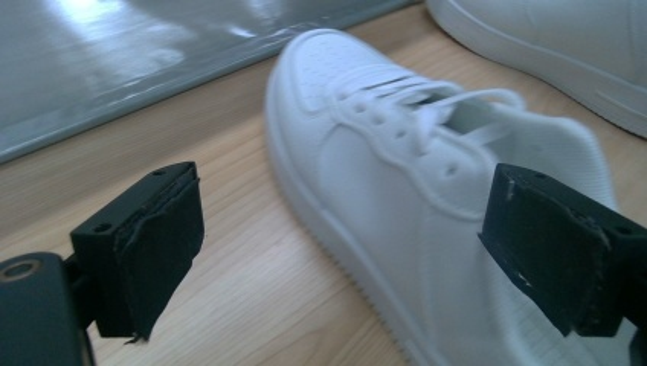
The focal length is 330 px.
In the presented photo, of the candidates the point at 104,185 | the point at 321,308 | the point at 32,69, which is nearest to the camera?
the point at 321,308

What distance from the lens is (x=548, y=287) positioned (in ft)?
0.237

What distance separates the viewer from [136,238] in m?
0.067

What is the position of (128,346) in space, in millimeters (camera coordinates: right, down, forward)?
(-95, 80, 160)

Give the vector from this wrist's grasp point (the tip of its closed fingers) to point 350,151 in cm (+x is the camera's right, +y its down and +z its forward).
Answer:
(0.3, -1.7, 5.0)

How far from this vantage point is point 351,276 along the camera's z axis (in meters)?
0.186

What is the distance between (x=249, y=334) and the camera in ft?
0.553

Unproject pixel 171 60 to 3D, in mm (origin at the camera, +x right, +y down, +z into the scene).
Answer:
(-128, -104, 278)

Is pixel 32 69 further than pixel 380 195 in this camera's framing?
Yes

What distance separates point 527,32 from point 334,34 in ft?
0.651

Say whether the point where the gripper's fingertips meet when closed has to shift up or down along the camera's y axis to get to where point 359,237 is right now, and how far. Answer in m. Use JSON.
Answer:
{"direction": "down", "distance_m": 0.025}

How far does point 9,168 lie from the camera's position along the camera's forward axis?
206mm

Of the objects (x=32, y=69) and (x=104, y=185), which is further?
(x=32, y=69)

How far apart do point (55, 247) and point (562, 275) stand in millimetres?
229

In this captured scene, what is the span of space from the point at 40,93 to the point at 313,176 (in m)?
0.220

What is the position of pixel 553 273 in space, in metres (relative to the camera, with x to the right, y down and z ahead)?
(0.049, 0.019, 0.071)

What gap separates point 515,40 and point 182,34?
0.310 metres

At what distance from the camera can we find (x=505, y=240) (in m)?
0.084

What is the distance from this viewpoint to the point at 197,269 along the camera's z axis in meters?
0.184

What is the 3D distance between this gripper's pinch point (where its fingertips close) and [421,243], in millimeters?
37

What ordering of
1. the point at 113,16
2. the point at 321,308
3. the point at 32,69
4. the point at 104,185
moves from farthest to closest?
the point at 113,16 > the point at 32,69 > the point at 104,185 > the point at 321,308

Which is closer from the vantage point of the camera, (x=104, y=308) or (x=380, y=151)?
(x=104, y=308)

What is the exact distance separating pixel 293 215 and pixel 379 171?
3.27 inches

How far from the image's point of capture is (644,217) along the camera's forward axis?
0.243 metres

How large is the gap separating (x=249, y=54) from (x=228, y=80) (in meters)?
0.036

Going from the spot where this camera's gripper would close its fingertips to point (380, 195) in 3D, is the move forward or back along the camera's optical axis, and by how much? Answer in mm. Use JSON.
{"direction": "forward", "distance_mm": 33}

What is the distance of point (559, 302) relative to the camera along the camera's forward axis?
0.228 ft
